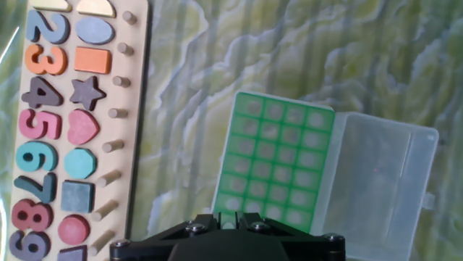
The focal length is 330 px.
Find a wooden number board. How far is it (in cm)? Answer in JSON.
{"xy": [85, 42], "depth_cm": 39.4}
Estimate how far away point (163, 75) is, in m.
0.41
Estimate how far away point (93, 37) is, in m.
0.39
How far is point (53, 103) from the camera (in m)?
0.40
